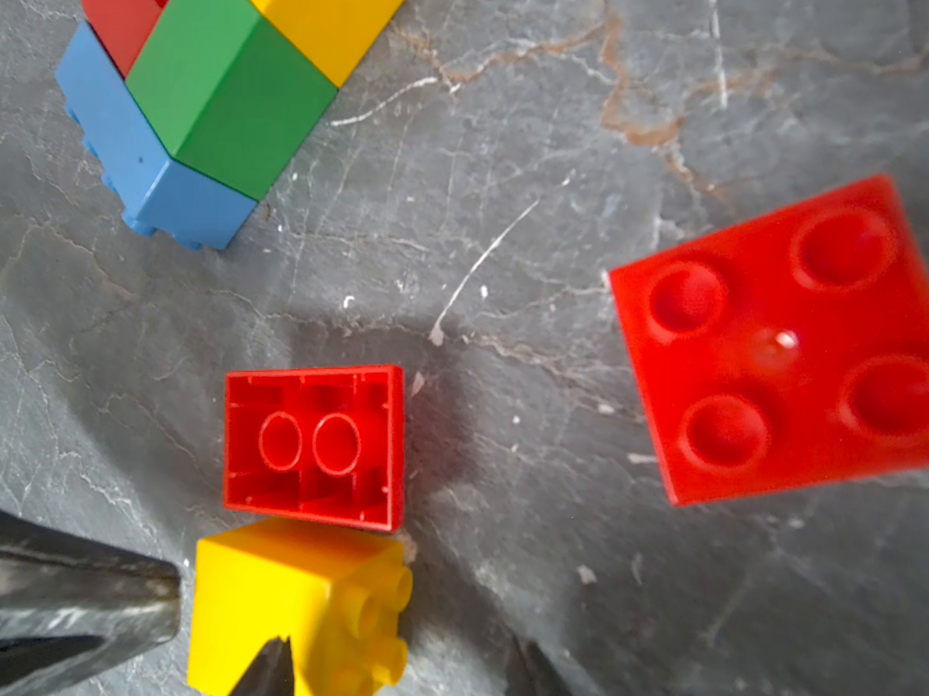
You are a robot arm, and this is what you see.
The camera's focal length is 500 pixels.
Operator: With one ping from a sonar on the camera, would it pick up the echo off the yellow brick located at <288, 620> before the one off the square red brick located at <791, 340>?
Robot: No.
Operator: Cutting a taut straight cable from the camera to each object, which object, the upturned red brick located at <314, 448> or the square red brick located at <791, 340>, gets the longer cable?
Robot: The upturned red brick.
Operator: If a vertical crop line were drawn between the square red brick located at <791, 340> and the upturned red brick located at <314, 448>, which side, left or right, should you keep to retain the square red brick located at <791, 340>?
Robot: Right.
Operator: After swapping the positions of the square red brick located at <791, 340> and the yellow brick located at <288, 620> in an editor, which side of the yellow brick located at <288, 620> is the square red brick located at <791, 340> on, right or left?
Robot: Left.
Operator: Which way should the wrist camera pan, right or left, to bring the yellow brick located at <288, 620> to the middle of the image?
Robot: Left.
